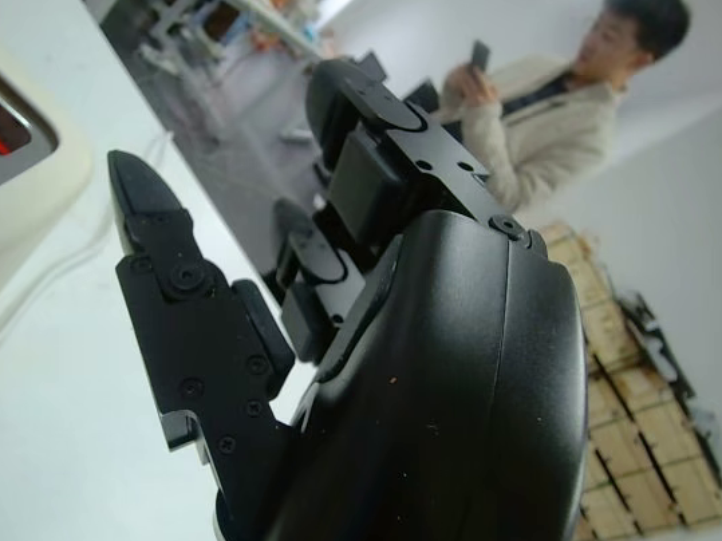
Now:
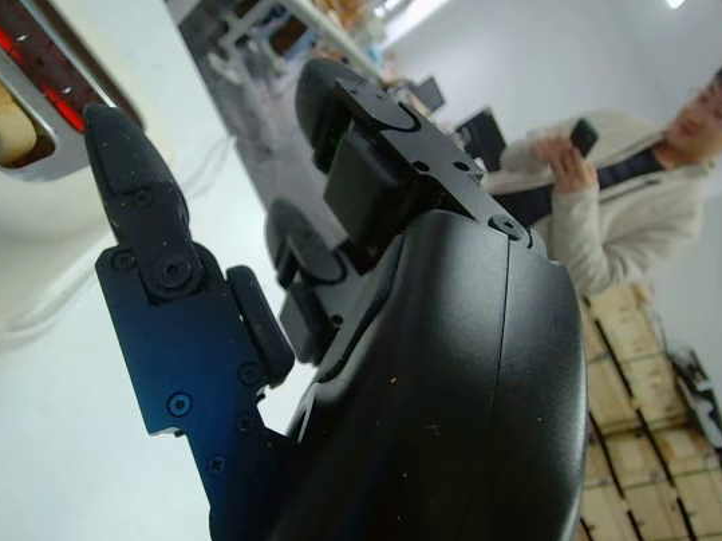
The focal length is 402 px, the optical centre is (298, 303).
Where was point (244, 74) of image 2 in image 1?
[181, 63]
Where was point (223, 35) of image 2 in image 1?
[153, 25]
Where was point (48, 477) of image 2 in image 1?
[16, 493]
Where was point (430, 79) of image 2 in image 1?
[371, 54]
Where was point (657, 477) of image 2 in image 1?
[618, 415]
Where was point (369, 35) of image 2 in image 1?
[302, 15]
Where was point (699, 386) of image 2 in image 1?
[648, 326]
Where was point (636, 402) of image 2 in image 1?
[592, 347]
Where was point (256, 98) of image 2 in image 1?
[196, 87]
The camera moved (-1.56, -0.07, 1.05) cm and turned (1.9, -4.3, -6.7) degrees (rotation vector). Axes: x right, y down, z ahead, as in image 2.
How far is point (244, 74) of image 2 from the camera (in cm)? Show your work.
Same point in image 1: (181, 63)
Lens distortion: small
Corrected for the turn = (181, 63) rotated by (-1.9, 4.3, 6.7) degrees = (242, 75)
Shift in x = 242 - 244 = -2 px, too small to triangulate
Depth by eye ~ 232.8 cm
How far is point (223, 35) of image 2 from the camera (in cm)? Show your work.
Same point in image 1: (153, 25)
Lens distortion: small
Corrected for the turn = (153, 25) rotated by (-1.9, 4.3, 6.7) degrees = (220, 37)
Shift in x = 220 - 223 = -3 px, too small to triangulate
Depth by eye ~ 219.3 cm
